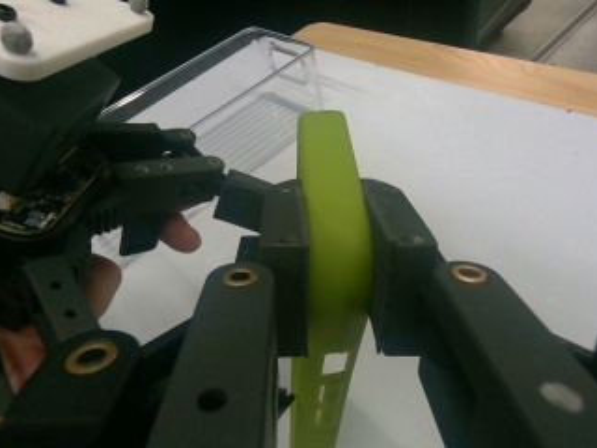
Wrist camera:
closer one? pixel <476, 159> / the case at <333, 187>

the case at <333, 187>

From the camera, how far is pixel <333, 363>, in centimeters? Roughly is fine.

11 centimeters

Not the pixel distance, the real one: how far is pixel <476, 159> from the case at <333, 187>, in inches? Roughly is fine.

10 inches

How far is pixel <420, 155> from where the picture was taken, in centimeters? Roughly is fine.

34 centimeters

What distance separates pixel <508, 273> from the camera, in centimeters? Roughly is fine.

25 centimeters

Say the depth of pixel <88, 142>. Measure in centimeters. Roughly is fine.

16 centimeters

